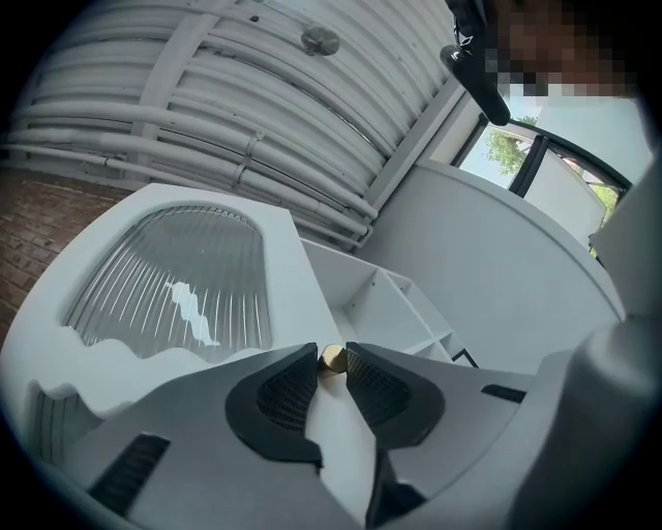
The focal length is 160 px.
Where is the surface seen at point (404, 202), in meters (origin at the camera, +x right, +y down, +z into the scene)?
(0.628, -0.536, 1.200)

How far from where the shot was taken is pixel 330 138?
101.2 centimetres

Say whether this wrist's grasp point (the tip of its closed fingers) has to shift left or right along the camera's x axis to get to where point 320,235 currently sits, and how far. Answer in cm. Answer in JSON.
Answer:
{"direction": "left", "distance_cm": 9.2}

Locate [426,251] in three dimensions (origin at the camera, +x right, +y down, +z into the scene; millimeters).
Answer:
(670, -102, 991)

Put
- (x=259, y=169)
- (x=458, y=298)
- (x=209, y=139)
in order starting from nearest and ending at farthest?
(x=209, y=139) < (x=458, y=298) < (x=259, y=169)

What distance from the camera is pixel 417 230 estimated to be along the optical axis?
1.073m

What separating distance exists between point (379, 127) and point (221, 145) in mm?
1211

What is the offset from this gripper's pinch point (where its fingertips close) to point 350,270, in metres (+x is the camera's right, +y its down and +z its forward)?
(0.057, -0.036, 0.409)

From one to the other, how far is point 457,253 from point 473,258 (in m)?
0.102

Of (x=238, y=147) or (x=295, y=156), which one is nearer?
(x=238, y=147)

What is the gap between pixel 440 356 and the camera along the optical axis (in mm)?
343

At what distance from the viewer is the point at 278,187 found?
79.5 cm

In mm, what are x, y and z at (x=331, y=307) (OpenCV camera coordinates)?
(3, 171, 614)

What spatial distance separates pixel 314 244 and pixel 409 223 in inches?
40.49

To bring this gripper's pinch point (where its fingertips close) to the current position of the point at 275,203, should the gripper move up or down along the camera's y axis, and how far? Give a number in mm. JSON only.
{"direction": "up", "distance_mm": 427}

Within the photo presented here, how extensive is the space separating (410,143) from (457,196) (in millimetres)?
668

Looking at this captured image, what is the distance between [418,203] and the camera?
3.610ft

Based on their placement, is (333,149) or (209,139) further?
(333,149)

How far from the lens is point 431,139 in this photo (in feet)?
3.369

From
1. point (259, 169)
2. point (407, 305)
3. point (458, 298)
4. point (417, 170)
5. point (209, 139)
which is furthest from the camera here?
point (417, 170)

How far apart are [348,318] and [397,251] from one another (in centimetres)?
78.1

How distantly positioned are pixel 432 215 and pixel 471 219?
0.272 meters

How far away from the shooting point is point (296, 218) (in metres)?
0.972

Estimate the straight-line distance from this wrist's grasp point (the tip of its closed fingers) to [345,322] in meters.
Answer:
0.525

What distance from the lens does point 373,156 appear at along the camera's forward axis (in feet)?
4.033

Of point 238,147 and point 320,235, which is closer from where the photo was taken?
point 238,147

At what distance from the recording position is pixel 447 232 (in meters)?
0.899
